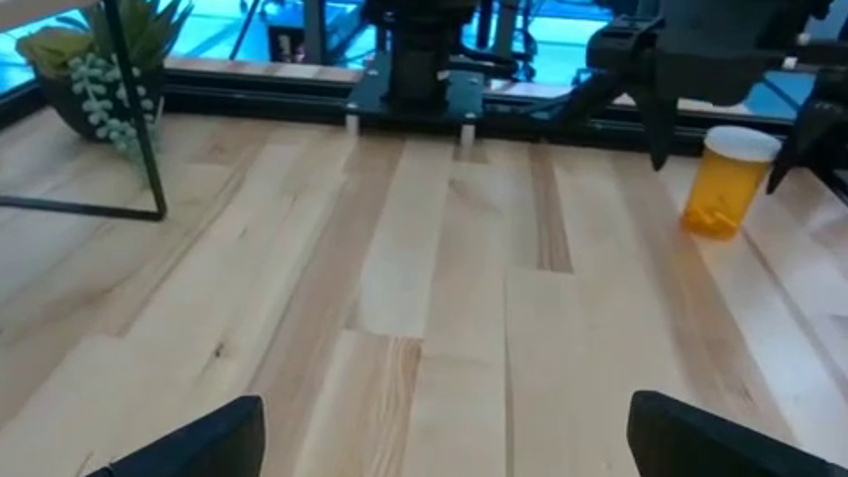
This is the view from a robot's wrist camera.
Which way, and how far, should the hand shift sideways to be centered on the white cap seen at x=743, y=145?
22.1 cm right.
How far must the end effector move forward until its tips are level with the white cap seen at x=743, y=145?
29.7 cm in the pointing direction.
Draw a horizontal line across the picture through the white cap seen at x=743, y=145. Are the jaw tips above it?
No.
